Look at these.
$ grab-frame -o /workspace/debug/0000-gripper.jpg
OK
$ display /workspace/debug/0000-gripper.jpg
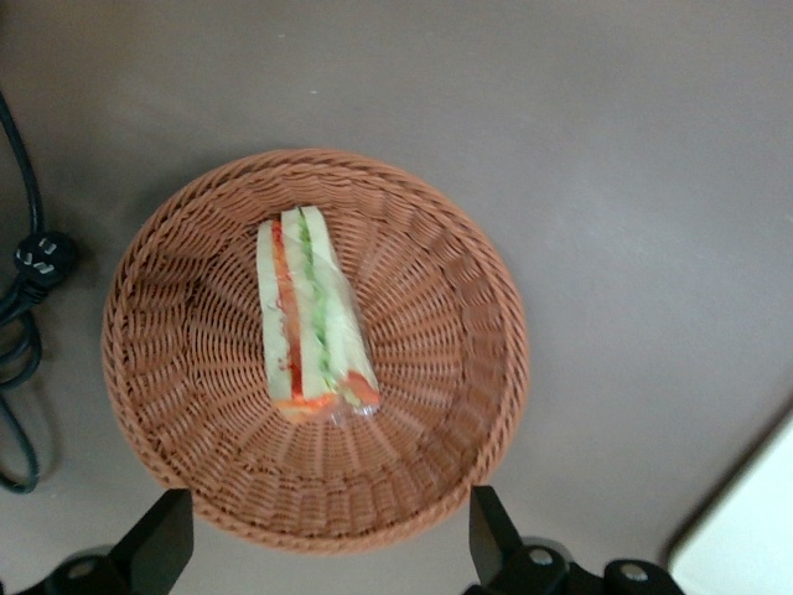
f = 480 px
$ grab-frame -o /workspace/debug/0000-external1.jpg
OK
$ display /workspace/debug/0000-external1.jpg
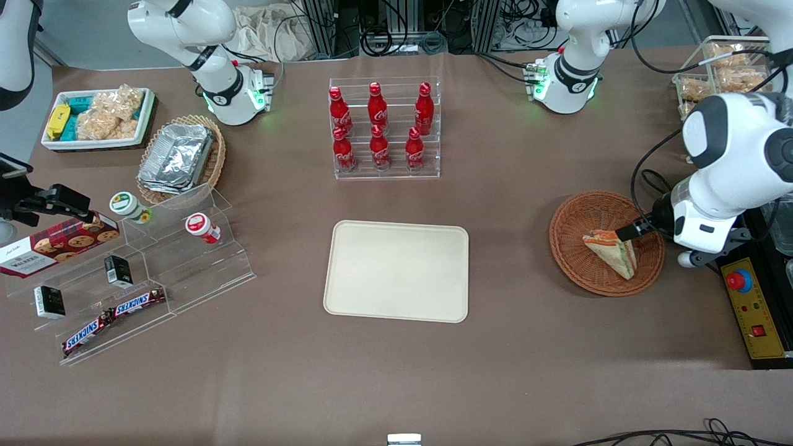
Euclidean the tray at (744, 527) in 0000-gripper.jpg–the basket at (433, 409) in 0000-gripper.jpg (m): 0.299
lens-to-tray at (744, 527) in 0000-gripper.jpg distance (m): 0.418
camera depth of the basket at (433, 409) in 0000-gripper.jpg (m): 0.379
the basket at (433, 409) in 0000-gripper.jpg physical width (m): 0.290
